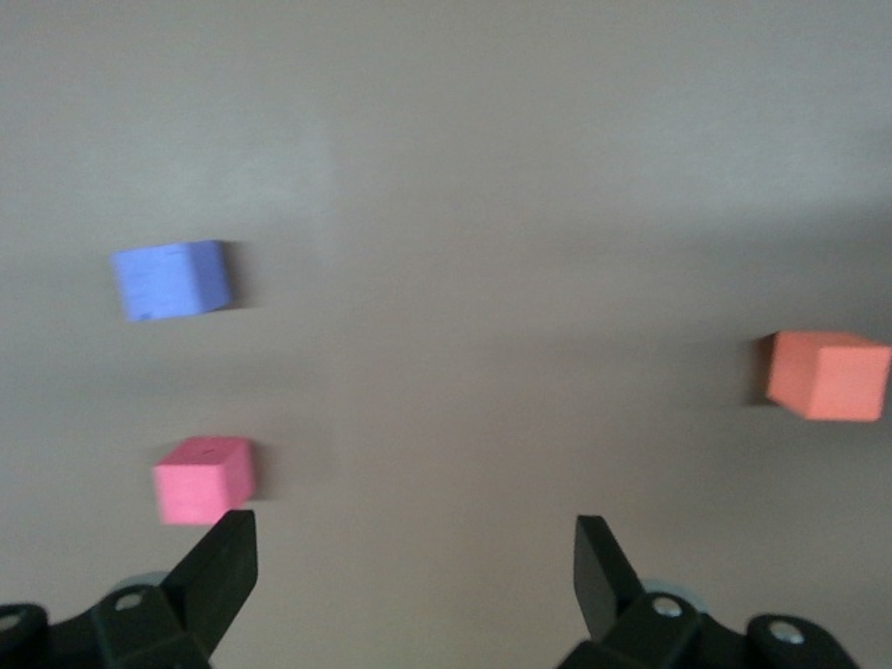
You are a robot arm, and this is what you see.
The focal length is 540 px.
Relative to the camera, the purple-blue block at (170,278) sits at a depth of 43.5 cm.
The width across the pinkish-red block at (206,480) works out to 9.1 cm.
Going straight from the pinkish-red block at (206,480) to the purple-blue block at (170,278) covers 18.2 cm.
